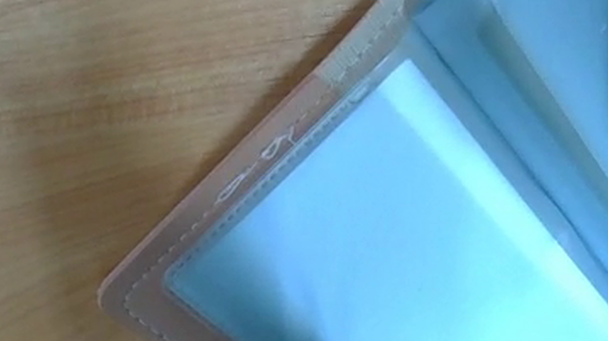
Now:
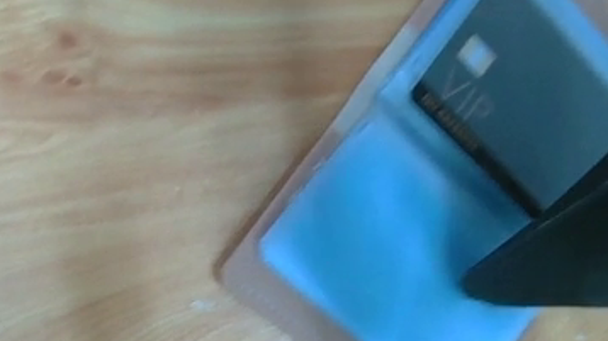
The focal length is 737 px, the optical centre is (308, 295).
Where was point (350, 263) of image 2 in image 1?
[577, 190]
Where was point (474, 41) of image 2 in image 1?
out of view
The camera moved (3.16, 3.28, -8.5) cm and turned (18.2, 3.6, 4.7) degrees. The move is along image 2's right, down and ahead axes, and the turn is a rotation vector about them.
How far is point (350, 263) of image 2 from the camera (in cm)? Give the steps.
In image 1: (577, 190)
Lens distortion: small
With the camera's turn undone = (577, 190) rotated by (-18.2, -3.6, -4.7) degrees = (526, 406)
Disparity in x = 526 − 350 = 176 px
Pixels from centre = 526 − 308 = 218 px
Depth = (focal length × move right − pixels from centre × move ahead) ÷ disparity = (737 × 3.16 − 218 × (-8.5)) ÷ 176 = (2328.92 − (-1853)) ÷ 176 = 4181.92 ÷ 176 = 23.8 cm
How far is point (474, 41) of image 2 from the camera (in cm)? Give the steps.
In image 1: out of view, so can't triangulate
Depth ≈ 23.2 cm
